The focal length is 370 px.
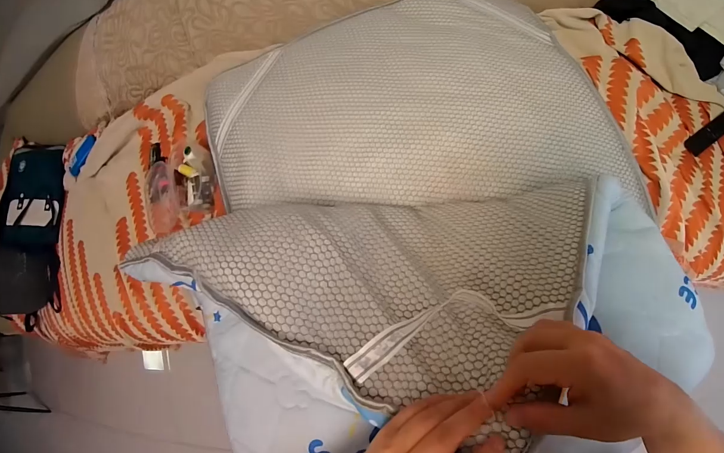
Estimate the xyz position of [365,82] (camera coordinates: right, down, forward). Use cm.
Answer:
(-0.4, -24.4, 59.2)

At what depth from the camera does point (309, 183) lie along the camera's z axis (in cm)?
57.2

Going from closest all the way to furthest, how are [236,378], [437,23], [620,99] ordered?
[236,378] → [620,99] → [437,23]

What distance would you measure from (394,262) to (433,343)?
0.110 metres

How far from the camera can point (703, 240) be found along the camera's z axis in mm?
470

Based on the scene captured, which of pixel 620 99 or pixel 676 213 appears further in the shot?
pixel 620 99

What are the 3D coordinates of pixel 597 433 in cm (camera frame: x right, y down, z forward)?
(14.2, 12.8, 16.5)

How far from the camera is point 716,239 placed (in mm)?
455

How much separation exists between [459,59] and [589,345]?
523 mm

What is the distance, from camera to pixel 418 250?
0.433m

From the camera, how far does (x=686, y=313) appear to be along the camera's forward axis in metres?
0.323

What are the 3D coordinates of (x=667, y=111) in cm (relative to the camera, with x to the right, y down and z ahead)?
(54.2, -24.5, 47.9)

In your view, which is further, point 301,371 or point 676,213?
point 676,213

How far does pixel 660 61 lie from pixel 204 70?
0.998 m

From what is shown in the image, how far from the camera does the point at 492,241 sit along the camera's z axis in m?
0.389

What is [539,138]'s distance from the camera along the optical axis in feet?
1.659

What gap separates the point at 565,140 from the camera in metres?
0.495

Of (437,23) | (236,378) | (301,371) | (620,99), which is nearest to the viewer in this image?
(301,371)

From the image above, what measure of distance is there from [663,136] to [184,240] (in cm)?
78.4

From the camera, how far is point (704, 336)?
1.004ft

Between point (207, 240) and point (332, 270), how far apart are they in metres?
0.147

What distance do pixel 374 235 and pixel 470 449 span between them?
0.272 m

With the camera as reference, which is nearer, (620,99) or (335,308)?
(335,308)
